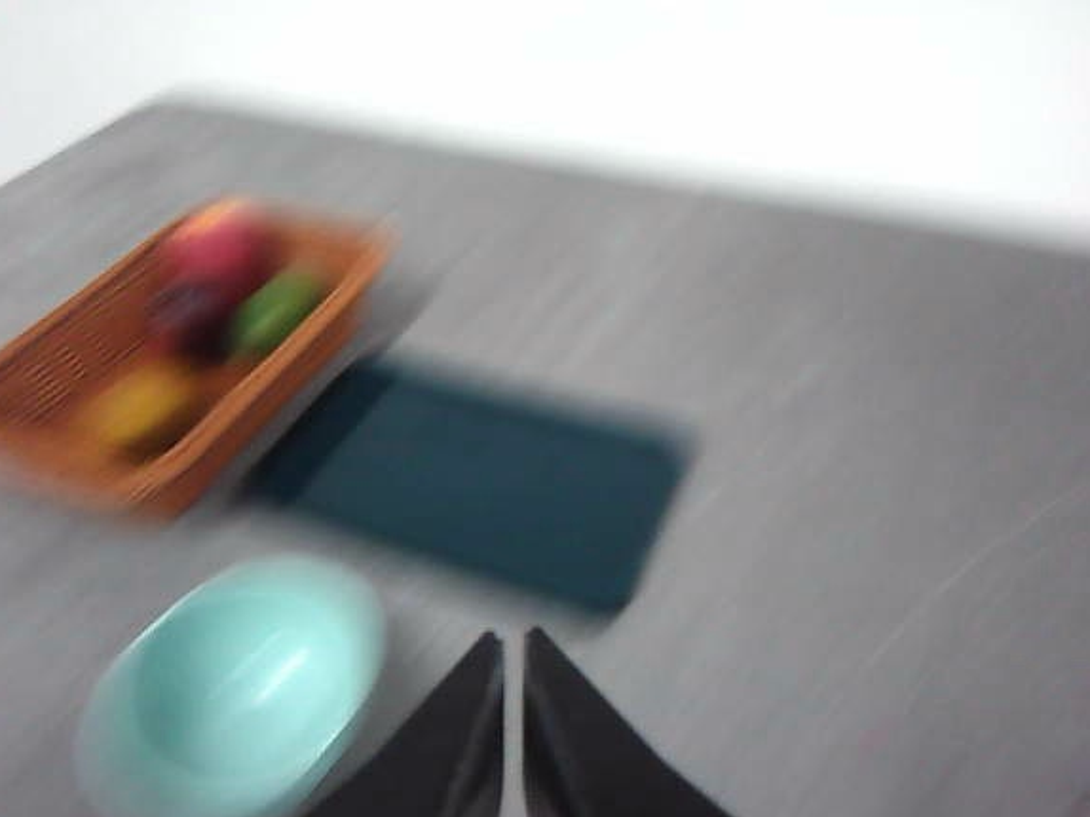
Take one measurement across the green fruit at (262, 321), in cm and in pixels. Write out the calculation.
Physical span ≈ 8.3 cm
Endpoints: (232, 352), (309, 275)
Span in the image = √((309 − 232)² + (352 − 275)²) = 109 px
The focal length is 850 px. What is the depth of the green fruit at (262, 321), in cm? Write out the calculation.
Depth = focal length × physical span / span in the image = 850 × 8.3 / 109 = 64.7 cm
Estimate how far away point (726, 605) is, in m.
0.488
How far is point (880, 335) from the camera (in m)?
0.661
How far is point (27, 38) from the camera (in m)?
1.099
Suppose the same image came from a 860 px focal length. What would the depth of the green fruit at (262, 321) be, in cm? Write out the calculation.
Depth = focal length × physical span / span in the image = 860 × 8.3 / 109 = 65.5 cm
